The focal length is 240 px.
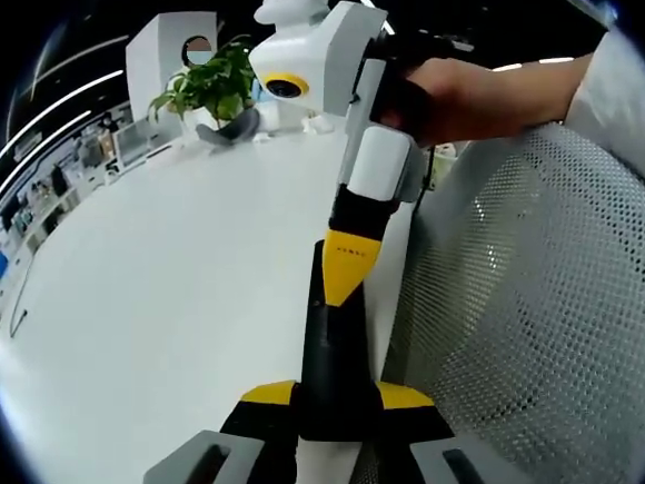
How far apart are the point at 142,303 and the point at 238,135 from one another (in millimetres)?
517

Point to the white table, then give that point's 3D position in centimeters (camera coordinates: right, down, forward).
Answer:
(160,313), at (-14.2, 5.7, 16.2)

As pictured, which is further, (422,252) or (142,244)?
(142,244)

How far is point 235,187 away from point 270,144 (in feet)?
0.747

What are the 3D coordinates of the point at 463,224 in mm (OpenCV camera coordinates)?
(106, -16, 155)

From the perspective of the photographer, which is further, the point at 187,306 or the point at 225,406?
the point at 187,306

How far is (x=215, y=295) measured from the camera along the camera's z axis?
0.176 metres

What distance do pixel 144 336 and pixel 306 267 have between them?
156 mm

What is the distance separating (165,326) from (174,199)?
0.258m

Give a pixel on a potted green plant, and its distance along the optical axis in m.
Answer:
(215,85), 0.474 m

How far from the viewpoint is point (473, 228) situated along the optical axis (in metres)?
0.143

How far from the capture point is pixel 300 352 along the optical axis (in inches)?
5.35

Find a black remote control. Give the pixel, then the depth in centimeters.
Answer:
[329, 352], 11.6 centimeters

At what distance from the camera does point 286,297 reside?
0.170 meters

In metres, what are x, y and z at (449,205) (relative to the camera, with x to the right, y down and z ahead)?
(0.110, -0.034, 0.182)

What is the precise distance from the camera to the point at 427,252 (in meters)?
0.190

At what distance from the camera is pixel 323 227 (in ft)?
0.772

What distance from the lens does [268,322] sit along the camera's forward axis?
0.508 ft

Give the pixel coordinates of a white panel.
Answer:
[171,46]

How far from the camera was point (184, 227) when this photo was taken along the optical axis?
0.262 m

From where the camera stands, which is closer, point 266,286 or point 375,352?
point 375,352
